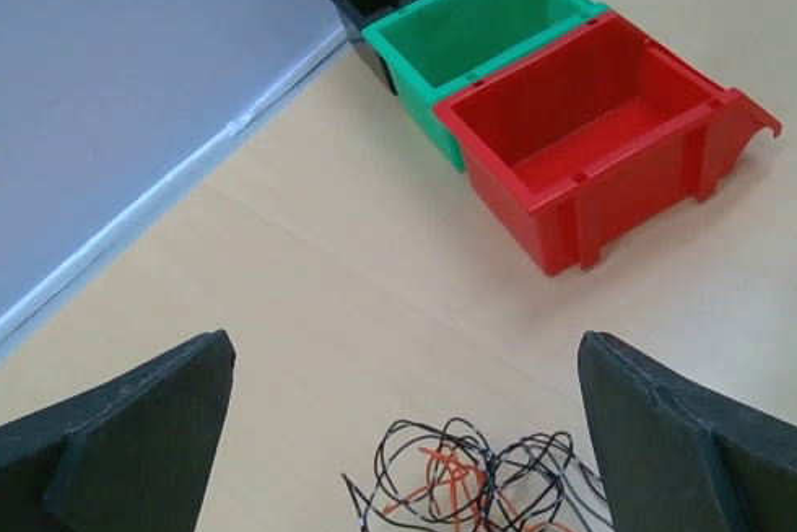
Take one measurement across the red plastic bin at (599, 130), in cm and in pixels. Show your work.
Real span ≈ 13.0 cm
Opposite edges: (559, 41), (659, 211)
Span in pixels = √((659 - 559)² + (211 - 41)²) = 197 px
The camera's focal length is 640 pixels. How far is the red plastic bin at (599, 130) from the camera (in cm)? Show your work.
Depth = focal length × real span / span in pixels = 640 × 13.0 / 197 = 42.2 cm
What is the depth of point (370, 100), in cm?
56.7
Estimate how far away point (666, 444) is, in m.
0.096
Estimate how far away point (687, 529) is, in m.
0.089
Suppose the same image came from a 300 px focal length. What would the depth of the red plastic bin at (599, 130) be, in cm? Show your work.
Depth = focal length × real span / span in pixels = 300 × 13.0 / 197 = 19.8 cm
